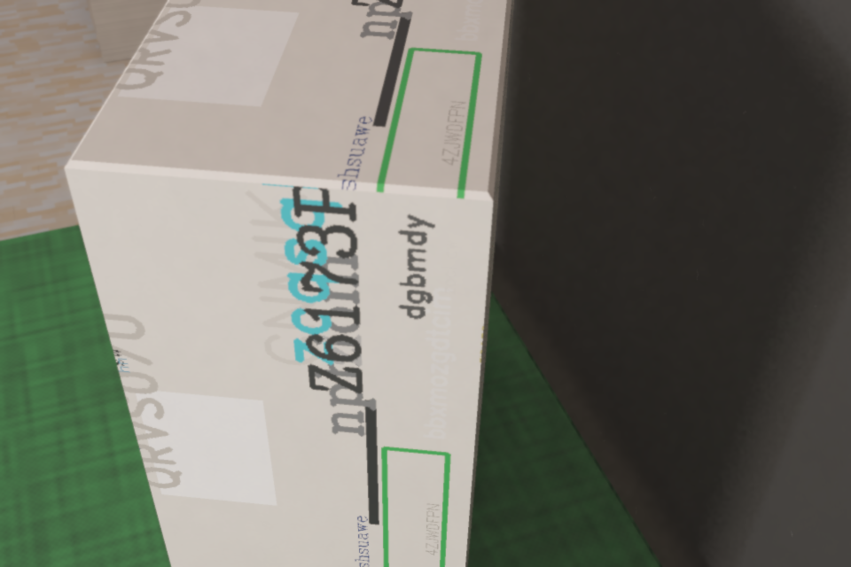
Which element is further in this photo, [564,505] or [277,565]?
[564,505]

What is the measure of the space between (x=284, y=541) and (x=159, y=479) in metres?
0.026

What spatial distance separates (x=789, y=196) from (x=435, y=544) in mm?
134

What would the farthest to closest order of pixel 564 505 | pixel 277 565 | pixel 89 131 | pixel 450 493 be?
pixel 564 505 > pixel 277 565 > pixel 450 493 > pixel 89 131

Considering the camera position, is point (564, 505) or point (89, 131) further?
point (564, 505)

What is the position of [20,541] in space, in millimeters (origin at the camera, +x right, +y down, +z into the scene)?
(-131, 83, 333)

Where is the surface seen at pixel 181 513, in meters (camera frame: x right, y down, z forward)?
(-0.044, 0.041, 0.185)

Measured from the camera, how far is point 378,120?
143mm

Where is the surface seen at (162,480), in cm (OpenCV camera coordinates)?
(-4.6, 3.4, 17.9)

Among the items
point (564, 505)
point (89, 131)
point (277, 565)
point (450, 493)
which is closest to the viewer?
point (89, 131)

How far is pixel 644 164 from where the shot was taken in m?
0.322

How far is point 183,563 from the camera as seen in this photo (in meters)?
0.197

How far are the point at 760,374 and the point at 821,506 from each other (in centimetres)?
3.8

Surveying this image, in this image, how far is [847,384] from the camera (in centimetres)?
25.3

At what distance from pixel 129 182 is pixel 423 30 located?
0.054 m

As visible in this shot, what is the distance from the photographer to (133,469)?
356mm

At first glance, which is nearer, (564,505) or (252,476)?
(252,476)

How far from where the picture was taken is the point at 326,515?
181 mm

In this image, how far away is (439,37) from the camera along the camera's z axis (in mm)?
160

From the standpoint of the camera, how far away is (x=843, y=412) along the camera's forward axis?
25.7 centimetres

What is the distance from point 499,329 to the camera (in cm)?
40.9

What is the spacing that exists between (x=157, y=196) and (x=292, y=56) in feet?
0.109

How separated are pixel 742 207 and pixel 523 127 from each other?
14.2cm
